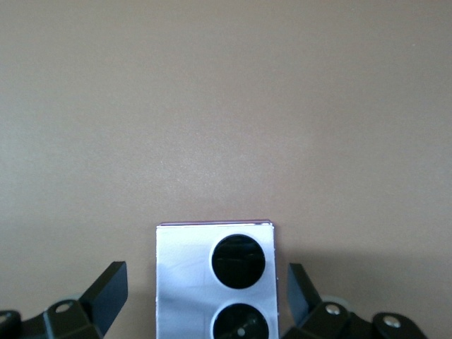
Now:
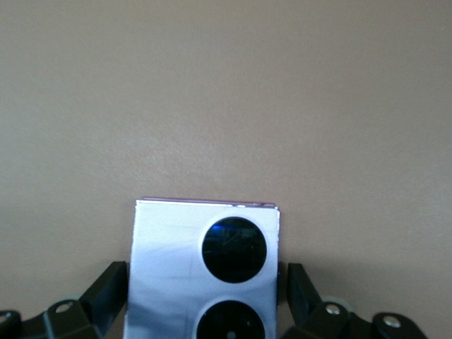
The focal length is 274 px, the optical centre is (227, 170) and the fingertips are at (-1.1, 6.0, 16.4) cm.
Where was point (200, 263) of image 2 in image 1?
[211, 274]
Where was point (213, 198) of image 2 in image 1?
[219, 218]
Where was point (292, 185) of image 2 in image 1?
[286, 201]
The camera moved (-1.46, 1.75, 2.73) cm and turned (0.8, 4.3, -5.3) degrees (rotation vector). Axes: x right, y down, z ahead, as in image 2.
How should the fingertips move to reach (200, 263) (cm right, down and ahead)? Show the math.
In image 1: (211, 274)
Lens distortion: small
Without the rotation = (211, 274) rotated by (-0.8, -4.3, 5.3) degrees = (180, 276)
Disparity in x = 180 − 200 = -20 px
Pixels from centre = 180 − 227 = -47 px
Depth = (focal length × move right − pixels from centre × move ahead) / disparity = (274 × (-1.46) − (-47) × 2.73) / (-20) = (-400.04 − (-128.31)) / (-20) = -271.73 / (-20) = 13.6 cm
Right of the camera = (x − centre x) × depth / focal length = (200 − 227) × 13.6 / 274 = -1.3 cm
Down from the camera = (y − centre y) × depth / focal length = (263 − 170) × 13.6 / 274 = 4.6 cm
From the fingertips = (right, down, depth) − fingertips = (-1.3, 4.6, 13.6) − (-1.1, 6.0, 16.4) = (-0.2, -1.4, -2.8) cm
Between the fingers? maybe
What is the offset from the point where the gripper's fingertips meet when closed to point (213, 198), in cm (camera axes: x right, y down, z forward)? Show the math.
In image 1: (219, 218)
Lens distortion: small
Without the rotation = (219, 218) rotated by (-0.8, -4.3, 5.3) degrees = (194, 220)
Disparity in y = 220 − 198 = 22 px
Pixels from centre = 220 − 170 = 50 px
Depth = (focal length × move down − pixels from centre × move ahead) / disparity = (274 × 1.75 − 50 × 2.73) / 22 = (479.5 − 136.5) / 22 = 343 / 22 = 15.6 cm
Right of the camera = (x − centre x) × depth / focal length = (213 − 227) × 15.6 / 274 = -0.8 cm
Down from the camera = (y − centre y) × depth / focal length = (198 − 170) × 15.6 / 274 = 1.6 cm
From the fingertips = (right, down, depth) − fingertips = (-0.8, 1.6, 15.6) − (-1.1, 6.0, 16.4) = (0.3, -4.4, -0.8) cm
Between the fingers? no
